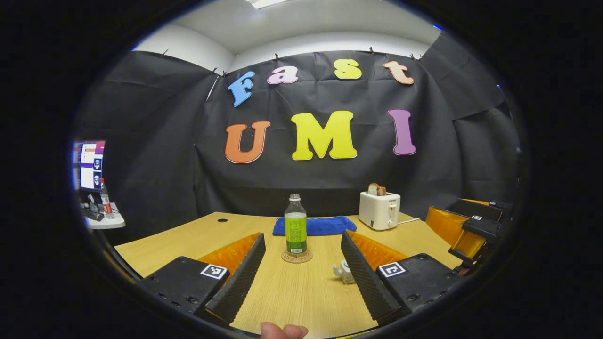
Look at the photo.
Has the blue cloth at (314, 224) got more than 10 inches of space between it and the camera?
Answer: yes
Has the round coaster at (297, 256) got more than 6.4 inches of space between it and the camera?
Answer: yes
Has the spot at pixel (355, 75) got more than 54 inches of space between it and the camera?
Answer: no
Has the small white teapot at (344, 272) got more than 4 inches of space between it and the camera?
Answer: yes
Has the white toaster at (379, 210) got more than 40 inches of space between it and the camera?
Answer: no
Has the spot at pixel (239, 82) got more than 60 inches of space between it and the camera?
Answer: no
